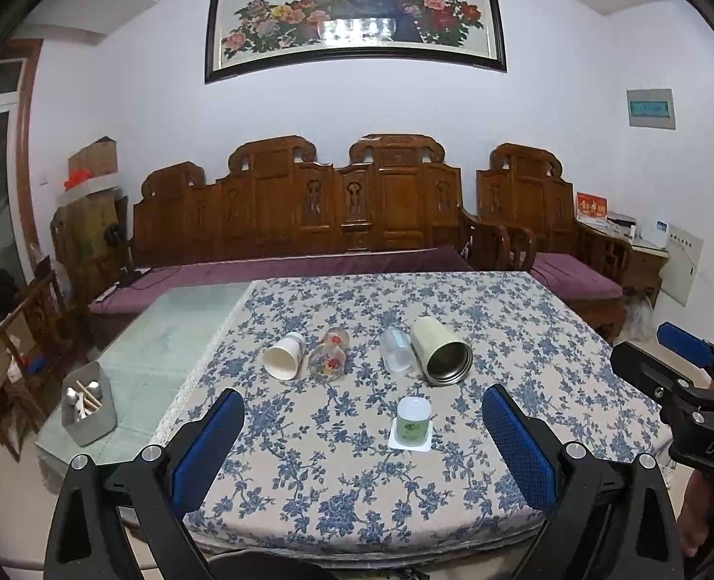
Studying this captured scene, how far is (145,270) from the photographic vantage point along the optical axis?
1.552m

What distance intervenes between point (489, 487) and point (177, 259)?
1.936 m

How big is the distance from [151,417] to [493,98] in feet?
6.659

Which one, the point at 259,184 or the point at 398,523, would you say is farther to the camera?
the point at 259,184

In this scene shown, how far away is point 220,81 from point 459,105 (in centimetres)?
141.7

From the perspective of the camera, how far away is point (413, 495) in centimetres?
30.8

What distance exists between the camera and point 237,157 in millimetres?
1506

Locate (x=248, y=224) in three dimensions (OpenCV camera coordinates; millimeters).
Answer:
(-621, -381, 1593)

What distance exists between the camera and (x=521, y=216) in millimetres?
1526

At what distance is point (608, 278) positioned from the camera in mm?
1164

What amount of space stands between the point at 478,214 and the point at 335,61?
3.987ft

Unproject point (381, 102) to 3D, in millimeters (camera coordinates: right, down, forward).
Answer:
(129, -1044, 1403)

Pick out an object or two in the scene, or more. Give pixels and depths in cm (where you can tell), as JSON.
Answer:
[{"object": "clear cup", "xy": [396, 350]}, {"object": "green cup", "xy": [414, 416], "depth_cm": 36.5}, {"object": "steel tumbler", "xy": [443, 352]}, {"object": "white coaster", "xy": [427, 445], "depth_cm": 38.0}, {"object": "table", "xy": [558, 345], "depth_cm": 56.5}, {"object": "glass", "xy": [329, 355]}]

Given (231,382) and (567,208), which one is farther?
(567,208)

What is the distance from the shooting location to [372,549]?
25.8 cm

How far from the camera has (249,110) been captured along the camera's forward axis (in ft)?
4.665

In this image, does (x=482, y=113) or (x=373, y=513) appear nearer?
(x=373, y=513)

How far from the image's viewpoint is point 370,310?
2.506 ft
